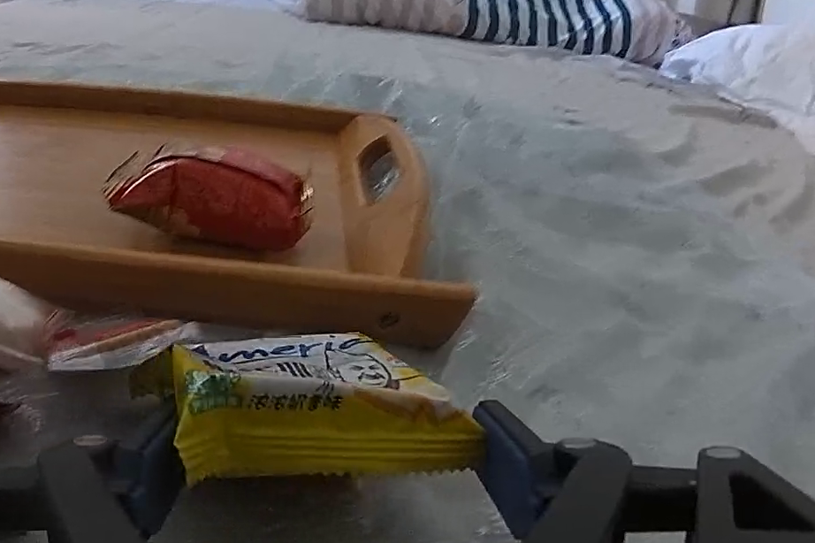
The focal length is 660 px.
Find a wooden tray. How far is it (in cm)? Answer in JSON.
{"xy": [32, 219], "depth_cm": 28.5}
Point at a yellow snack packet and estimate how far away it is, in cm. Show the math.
Position in the image: (311, 403)
Opposite edges: (178, 412), (450, 399)
Apparent size = √((450 - 178)² + (412 - 399)²) = 272 px
Actual size ≈ 5.2 cm
Distance = focal length · actual size / apparent size = 660 · 5.2 / 272 = 12.6 cm
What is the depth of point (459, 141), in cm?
41.1
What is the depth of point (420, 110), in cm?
46.4
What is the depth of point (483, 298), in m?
0.269
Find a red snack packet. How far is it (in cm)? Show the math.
Position in the image: (228, 195)
Opposite edges: (201, 239), (217, 147)
Apparent size = √((217 - 201)² + (239 - 147)²) = 93 px
Actual size ≈ 3.9 cm
Distance = focal length · actual size / apparent size = 660 · 3.9 / 93 = 27.7 cm
